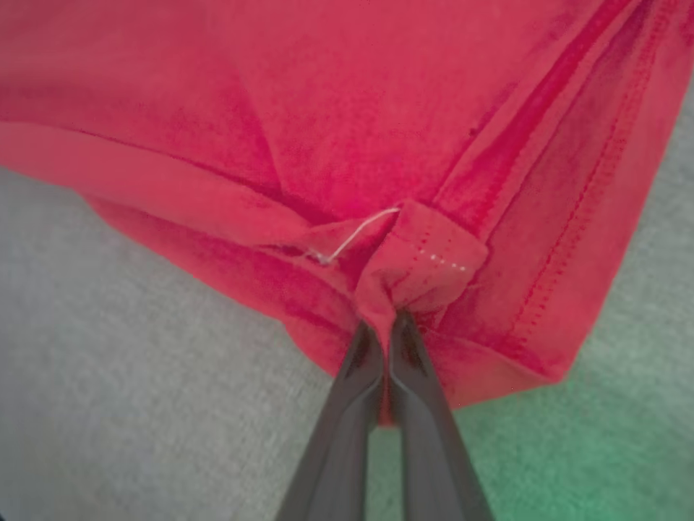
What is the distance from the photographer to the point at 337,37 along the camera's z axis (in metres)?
0.11

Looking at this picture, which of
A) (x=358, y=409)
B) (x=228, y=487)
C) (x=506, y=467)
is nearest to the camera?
(x=358, y=409)

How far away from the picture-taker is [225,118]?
0.12 metres

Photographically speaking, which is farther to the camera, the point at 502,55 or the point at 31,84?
the point at 31,84

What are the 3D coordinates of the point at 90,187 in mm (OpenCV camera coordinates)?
(-85, -24, 124)

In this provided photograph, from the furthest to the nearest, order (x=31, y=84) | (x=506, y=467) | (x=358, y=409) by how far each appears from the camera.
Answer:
1. (x=31, y=84)
2. (x=506, y=467)
3. (x=358, y=409)

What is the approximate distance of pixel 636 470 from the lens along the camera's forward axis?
0.261ft

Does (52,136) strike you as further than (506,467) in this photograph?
Yes

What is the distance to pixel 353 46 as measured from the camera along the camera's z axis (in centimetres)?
10.6

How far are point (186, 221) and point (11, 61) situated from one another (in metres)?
0.11

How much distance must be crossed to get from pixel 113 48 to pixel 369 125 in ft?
0.33

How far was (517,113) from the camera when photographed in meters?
0.09

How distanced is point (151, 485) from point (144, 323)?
5.3 centimetres

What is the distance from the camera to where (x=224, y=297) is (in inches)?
4.60

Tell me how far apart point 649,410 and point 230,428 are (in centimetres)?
11.6

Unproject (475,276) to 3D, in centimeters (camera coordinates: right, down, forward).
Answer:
(3.4, 0.4, 9.1)

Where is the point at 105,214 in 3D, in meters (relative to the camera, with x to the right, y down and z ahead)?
(-0.087, -0.017, 0.135)

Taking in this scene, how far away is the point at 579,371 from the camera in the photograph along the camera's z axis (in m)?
0.09

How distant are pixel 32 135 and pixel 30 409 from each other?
0.10m

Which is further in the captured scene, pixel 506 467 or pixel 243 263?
pixel 243 263

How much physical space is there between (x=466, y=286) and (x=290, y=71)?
0.277ft

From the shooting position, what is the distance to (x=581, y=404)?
0.09m

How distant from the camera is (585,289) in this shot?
0.274 ft
